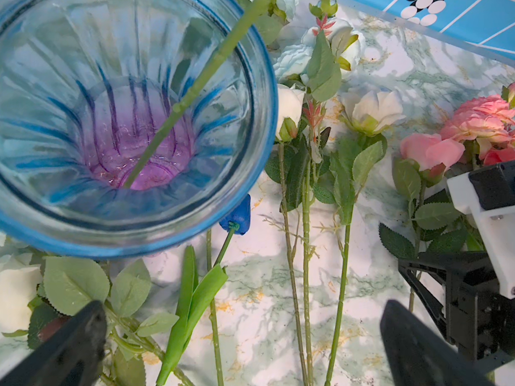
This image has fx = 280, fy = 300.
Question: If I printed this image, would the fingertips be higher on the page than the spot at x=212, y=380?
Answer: Yes.

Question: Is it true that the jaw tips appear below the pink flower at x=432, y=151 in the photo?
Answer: Yes.

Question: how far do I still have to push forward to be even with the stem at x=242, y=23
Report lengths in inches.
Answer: The stem at x=242, y=23 is 1.8 inches ahead.

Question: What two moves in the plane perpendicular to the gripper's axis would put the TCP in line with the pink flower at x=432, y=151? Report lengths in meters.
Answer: The gripper should go 0.235 meters right and 0.061 meters down.

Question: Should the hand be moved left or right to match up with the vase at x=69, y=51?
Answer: Looks like left.

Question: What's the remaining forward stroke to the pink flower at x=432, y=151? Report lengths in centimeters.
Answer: 24.4 centimeters ahead.

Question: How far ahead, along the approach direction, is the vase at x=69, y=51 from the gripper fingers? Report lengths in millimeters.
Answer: That'd be 52 millimeters.

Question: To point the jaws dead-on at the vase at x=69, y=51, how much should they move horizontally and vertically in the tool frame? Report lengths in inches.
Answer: In the tool frame, pointing the fingers straight at the vase at x=69, y=51 calls for a shift of 2.6 inches left and 2.9 inches up.

